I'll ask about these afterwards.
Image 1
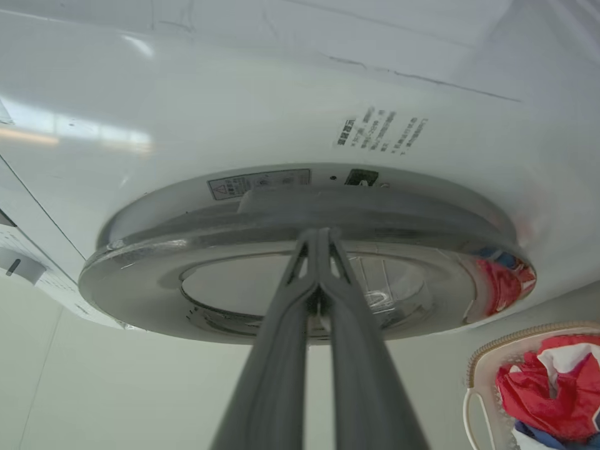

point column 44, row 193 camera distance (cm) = 22.8
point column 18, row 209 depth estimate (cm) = 24.8
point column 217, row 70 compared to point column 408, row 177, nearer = point column 217, row 70
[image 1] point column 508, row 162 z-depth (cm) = 21.0
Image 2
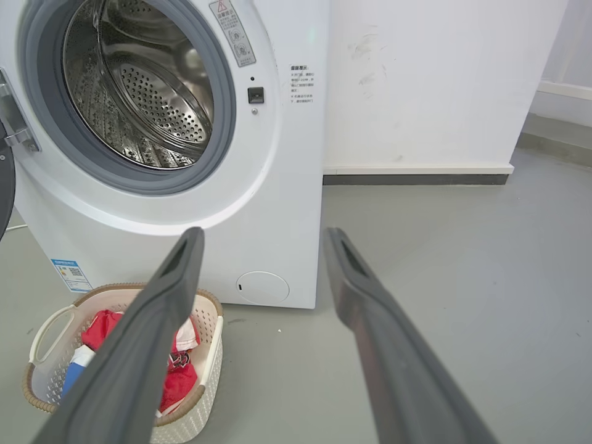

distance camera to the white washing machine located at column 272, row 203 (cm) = 51.3
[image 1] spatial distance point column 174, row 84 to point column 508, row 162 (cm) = 21.8
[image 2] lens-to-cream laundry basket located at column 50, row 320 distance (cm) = 47.5
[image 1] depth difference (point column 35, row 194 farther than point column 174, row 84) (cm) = 7.5
